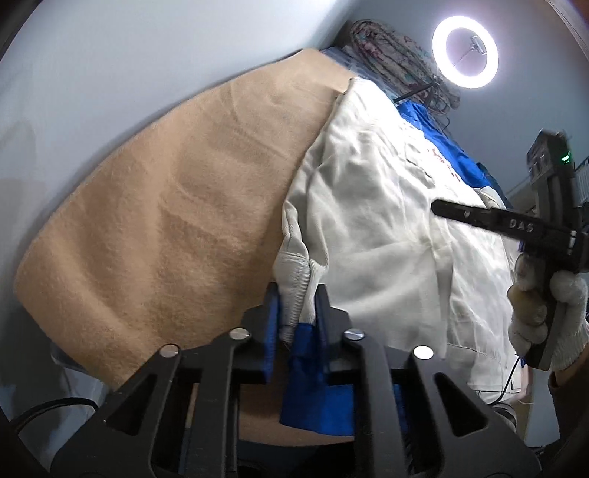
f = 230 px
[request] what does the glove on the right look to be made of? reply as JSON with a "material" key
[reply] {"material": "knit fabric"}
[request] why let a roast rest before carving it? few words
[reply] so it keeps its juices
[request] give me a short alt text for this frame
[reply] Robot gripper over a pile of cloth
[request] Is the spot located at (164, 206) less than 20cm out from the lens?
[reply] Yes
[request] Distance from camera: which is greater, the surface at (292, 347) or the large off-white garment located at (372, 228)? Answer in a sentence.
[reply] Between the surface at (292, 347) and the large off-white garment located at (372, 228), the more distant from the lens is the large off-white garment located at (372, 228).
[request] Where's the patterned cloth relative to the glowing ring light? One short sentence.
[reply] The patterned cloth is to the left of the ring light.
[request] Straight-line distance, the spot located at (164, 206) to the large off-white garment located at (372, 228)? Answer in a sentence.
[reply] The vector from the spot located at (164, 206) to the large off-white garment located at (372, 228) has a length of 15.1cm.
